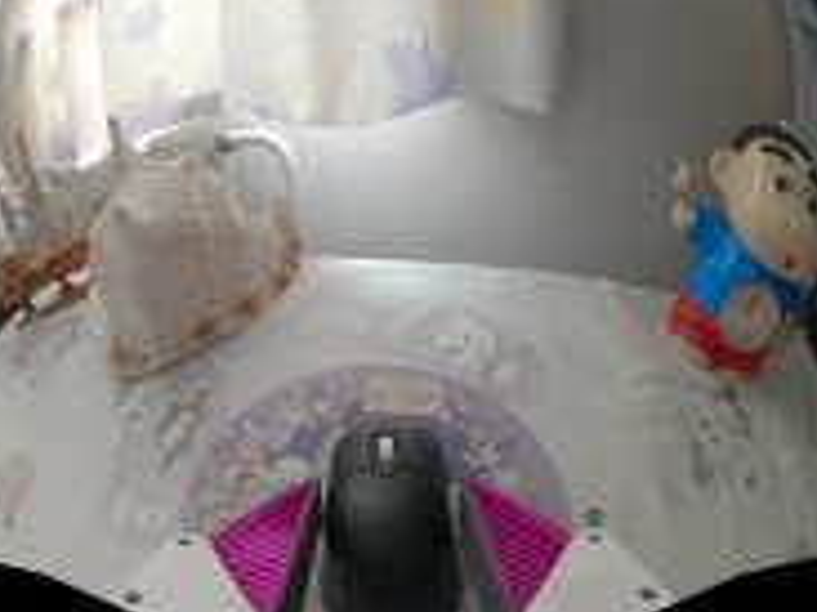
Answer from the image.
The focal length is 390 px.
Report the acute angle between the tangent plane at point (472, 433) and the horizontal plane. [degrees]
Around 2 degrees
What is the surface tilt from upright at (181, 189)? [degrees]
Around 44 degrees
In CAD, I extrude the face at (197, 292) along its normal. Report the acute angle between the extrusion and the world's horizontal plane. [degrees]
Around 1 degree
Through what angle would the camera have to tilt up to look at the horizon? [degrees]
Around 40 degrees
